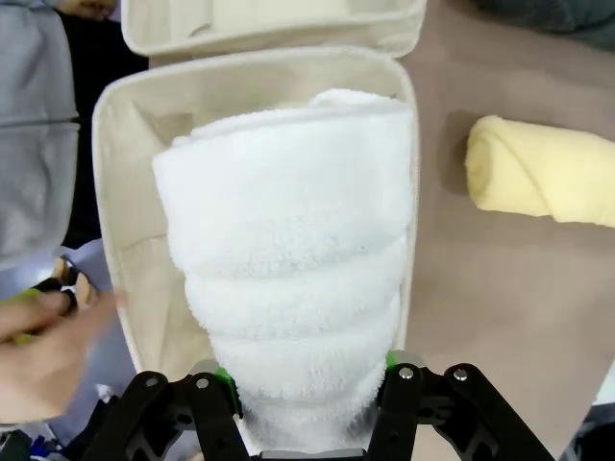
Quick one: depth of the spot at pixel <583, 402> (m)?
0.332
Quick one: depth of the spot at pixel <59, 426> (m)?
2.062
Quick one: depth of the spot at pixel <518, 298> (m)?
0.318
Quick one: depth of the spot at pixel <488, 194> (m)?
0.242
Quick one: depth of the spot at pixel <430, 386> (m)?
0.100
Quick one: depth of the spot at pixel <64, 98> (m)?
0.324
